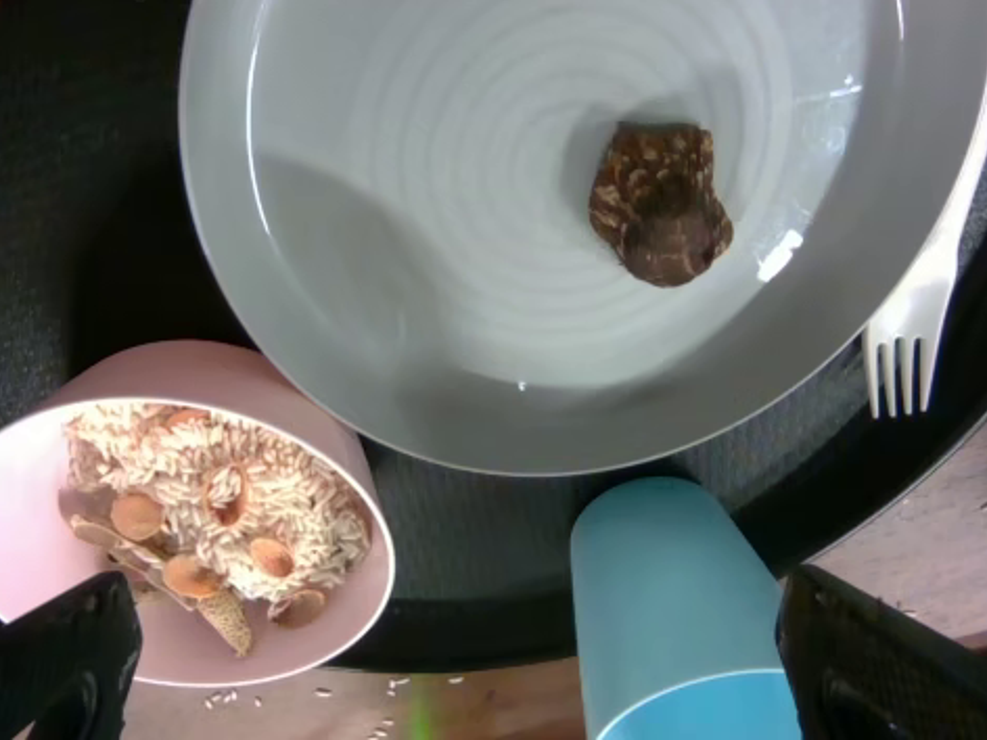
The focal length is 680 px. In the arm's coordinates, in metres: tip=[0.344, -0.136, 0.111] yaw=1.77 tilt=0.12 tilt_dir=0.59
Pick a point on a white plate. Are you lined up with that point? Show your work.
White plate: pixel (484, 237)
Spot straight below the gripper: (443, 269)
Offset right in the image ≈ 0.011 m
Offset up in the image ≈ 0.009 m
Image right, in the arm's axes = (cos(yaw), sin(yaw)) = (cos(1.77), sin(1.77)) = (-0.198, 0.980)
Image up, in the arm's axes = (-sin(yaw), cos(yaw)) = (-0.980, -0.198)
Move = offset right * image right + offset up * image up = 0.011 * (-0.198, 0.980) + 0.009 * (-0.980, -0.198) = (-0.011, 0.009) m
Target = tip + move = (0.344, -0.136) + (-0.011, 0.009) = (0.333, -0.127) m
Distance to move = sqrt((-0.011)^2 + 0.009^2) = 0.014 m
Lined up (within 0.02 m)? 0.014 < 0.02, so yes
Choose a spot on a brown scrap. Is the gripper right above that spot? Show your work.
Brown scrap: pixel (659, 197)
Spot straight below the gripper: (443, 269)
Offset right in the image ≈ 0.051 m
Offset up in the image ≈ 0.026 m
Image right, in the arm's axes = (cos(yaw), sin(yaw)) = (cos(1.77), sin(1.77)) = (-0.198, 0.980)
Image up, in the arm's axes = (-sin(yaw), cos(yaw)) = (-0.980, -0.198)
Move = offset right * image right + offset up * image up = 0.051 * (-0.198, 0.980) + 0.026 * (-0.980, -0.198) = (-0.036, 0.045) m
Target = tip + move = (0.344, -0.136) + (-0.036, 0.045) = (0.308, -0.091) m
Distance to move = sqrt((-0.036)^2 + 0.045^2) = 0.058 m
Lined up (within 0.02 m)? 0.058 >= 0.02, so no
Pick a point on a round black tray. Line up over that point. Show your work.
Round black tray: pixel (24, 281)
Spot straight below the gripper: (443, 269)
Offset right in the image ≈ -0.116 m
Offset up in the image ≈ -0.002 m
Image right, in the arm's axes = (cos(yaw), sin(yaw)) = (cos(1.77), sin(1.77)) = (-0.198, 0.980)
Image up, in the arm's axes = (-sin(yaw), cos(yaw)) = (-0.980, -0.198)
Move = offset right * image right + offset up * image up = -0.116 * (-0.198, 0.980) + (-0.002) * (-0.980, -0.198) = (0.025, -0.113) m
Target = tip + move = (0.344, -0.136) + (0.025, -0.113) = (0.369, -0.249) m
Distance to move = sqrt(0.025^2 + (-0.113)^2) = 0.116 m
Lined up before the move (within 0.02 m)? 0.116 >= 0.02, so no
